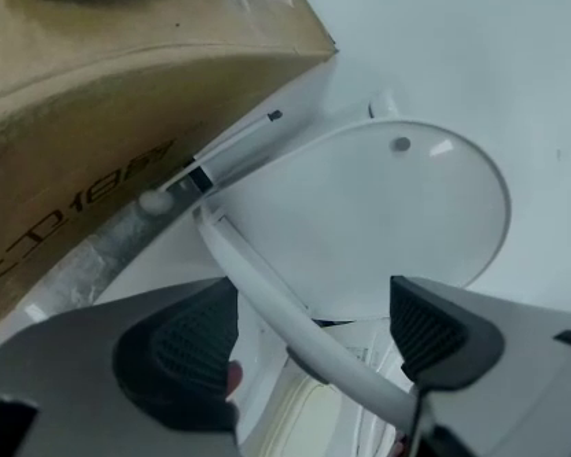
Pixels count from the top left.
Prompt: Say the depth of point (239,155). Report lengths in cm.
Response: Depth: 57.4 cm.

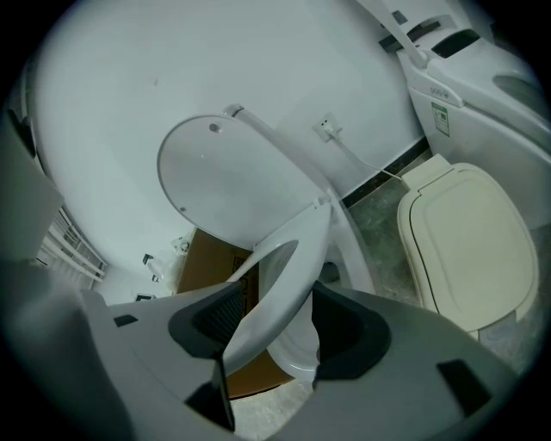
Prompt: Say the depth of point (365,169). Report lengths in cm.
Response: Depth: 51.9 cm.

